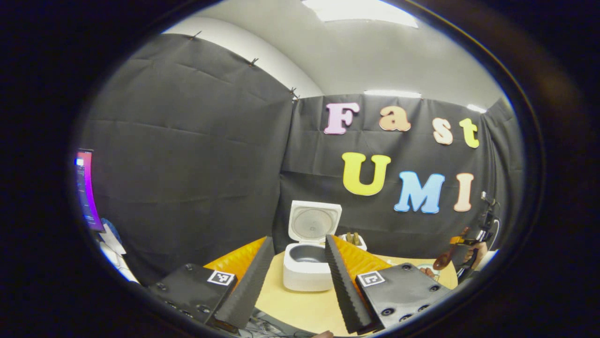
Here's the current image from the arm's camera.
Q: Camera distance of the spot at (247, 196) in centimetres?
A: 104.5 cm
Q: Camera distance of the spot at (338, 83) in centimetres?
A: 237.3 cm
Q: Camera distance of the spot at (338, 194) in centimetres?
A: 109.6 cm
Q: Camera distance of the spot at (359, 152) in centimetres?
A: 107.1 cm
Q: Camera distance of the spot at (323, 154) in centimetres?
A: 121.3 cm
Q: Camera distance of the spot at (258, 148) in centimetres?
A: 111.3 cm
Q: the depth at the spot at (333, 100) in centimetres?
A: 126.6 cm
